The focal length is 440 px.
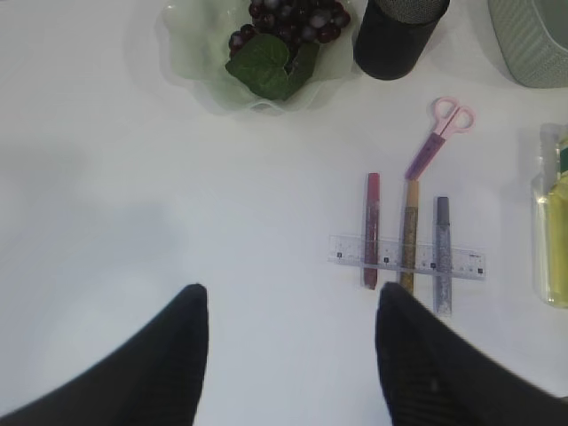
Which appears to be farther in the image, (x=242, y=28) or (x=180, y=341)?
(x=242, y=28)

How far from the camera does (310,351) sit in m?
0.446

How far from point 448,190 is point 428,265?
0.095 m

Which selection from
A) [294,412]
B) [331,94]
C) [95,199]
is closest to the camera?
[294,412]

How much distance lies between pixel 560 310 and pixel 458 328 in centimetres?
11.3

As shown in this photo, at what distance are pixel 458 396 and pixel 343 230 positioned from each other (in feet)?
1.365

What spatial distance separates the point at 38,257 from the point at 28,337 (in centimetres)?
8.1

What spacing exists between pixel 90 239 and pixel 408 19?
404 millimetres

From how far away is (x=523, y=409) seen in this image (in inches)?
2.55

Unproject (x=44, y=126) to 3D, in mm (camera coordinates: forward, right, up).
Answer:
(509, -277, 83)

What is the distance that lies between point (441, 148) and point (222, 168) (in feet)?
0.845

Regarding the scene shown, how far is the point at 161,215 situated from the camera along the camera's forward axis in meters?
0.482

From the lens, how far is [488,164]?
512mm

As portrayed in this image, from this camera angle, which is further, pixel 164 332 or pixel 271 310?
pixel 271 310

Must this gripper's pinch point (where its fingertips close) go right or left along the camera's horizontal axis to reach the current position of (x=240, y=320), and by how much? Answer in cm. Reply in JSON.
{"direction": "left", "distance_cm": 4.7}

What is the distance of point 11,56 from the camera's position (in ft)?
1.752

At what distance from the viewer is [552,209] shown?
0.494 meters

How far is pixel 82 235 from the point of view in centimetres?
47.3

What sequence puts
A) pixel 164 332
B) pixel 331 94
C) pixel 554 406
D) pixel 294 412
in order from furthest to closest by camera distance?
pixel 331 94
pixel 294 412
pixel 164 332
pixel 554 406

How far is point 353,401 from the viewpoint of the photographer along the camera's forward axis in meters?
0.434

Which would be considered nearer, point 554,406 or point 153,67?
point 554,406

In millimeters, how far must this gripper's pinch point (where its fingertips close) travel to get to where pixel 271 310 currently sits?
346

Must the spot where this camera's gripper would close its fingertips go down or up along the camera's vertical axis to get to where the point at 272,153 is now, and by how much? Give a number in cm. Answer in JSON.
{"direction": "up", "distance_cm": 8.5}

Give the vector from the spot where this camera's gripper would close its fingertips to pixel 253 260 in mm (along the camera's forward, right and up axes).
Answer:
(350, -36, -35)

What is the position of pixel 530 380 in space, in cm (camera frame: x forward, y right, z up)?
(44.5, 24.9, -18.4)

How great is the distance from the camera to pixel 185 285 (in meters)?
0.461

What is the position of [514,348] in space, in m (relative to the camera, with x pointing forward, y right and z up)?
(0.453, 0.237, -0.154)
